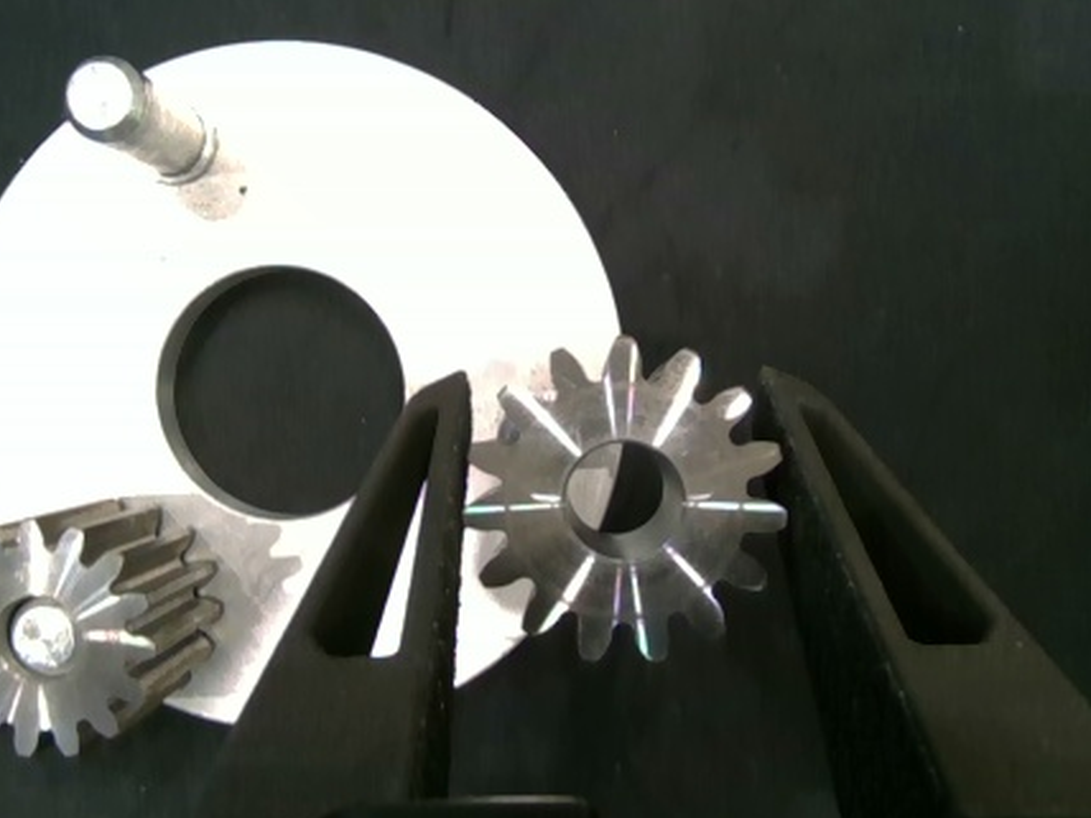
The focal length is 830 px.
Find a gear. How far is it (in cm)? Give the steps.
Position in the image: (635, 577)
Opposite edges: (579, 634), (669, 363)
Size in pixels = sqrt((669 - 579)^2 + (634 - 363)^2) = 286 px
Actual size ≈ 3.7 cm
Distance from the camera = focal length * actual size / size in pixels = 830 * 3.7 / 286 = 10.7 cm
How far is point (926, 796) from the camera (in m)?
0.07
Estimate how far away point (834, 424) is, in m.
0.10
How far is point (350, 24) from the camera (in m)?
0.17
